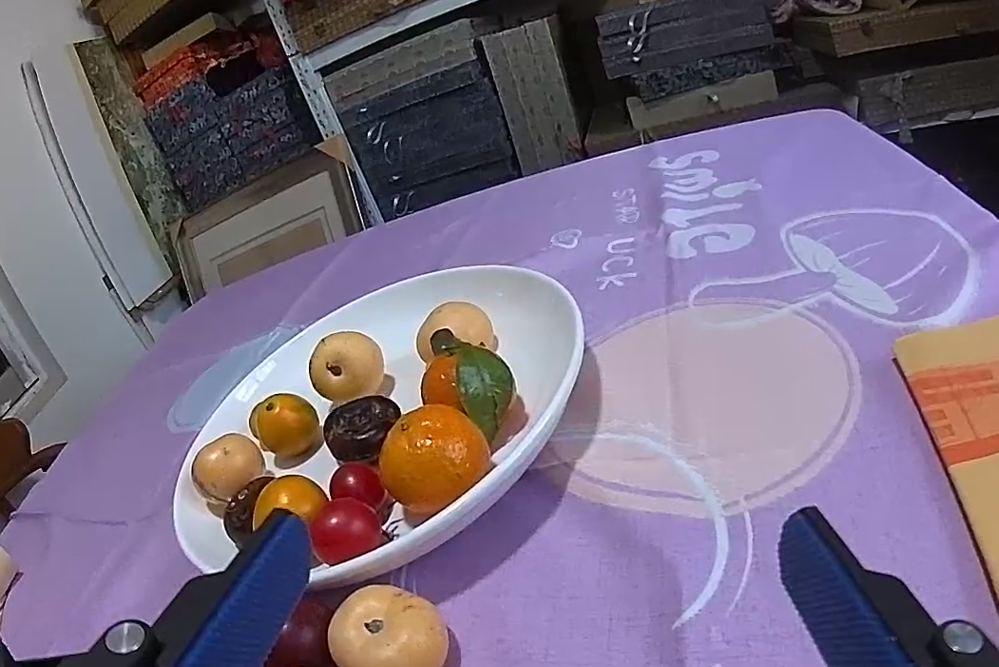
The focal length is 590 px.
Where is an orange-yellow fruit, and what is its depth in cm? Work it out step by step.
Location: (433, 455)
Endpoints: (393, 495), (470, 418)
Size in the image = √((470 - 393)² + (495 - 418)²) = 109 px
Real size ≈ 4.6 cm
Distance from the camera = focal length × real size / size in the image = 590 × 4.6 / 109 = 24.9 cm
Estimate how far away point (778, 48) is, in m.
1.11
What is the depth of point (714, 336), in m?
0.30
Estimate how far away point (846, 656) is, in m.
0.08
